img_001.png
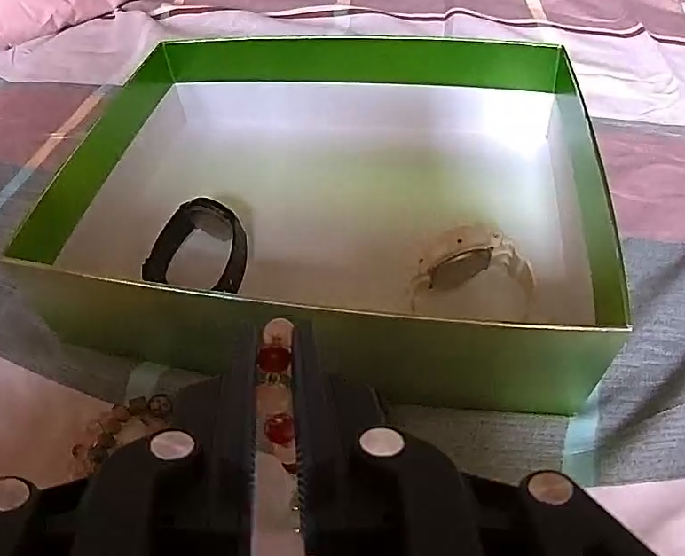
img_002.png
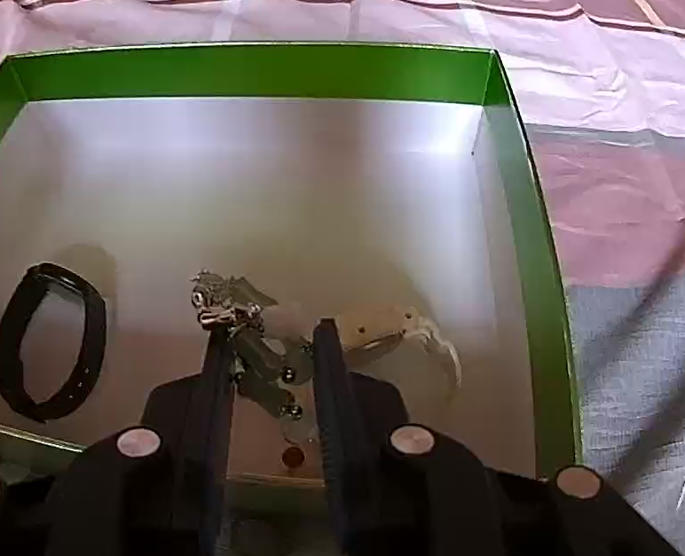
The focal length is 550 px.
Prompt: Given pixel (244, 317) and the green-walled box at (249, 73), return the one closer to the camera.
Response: pixel (244, 317)

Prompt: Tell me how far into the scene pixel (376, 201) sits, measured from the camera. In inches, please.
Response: roughly 11.4in

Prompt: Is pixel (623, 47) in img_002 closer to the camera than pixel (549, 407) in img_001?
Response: no

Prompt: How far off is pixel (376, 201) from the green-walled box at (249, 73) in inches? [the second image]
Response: roughly 3.7in

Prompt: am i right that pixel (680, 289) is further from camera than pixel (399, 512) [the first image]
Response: yes

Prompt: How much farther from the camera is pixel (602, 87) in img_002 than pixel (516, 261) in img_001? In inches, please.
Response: 3.7in

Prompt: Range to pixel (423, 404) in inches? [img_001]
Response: roughly 9.6in

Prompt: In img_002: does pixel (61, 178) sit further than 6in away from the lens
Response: yes

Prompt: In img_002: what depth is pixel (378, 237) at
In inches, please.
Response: roughly 10.8in

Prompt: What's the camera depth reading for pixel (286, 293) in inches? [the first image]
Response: roughly 11.5in

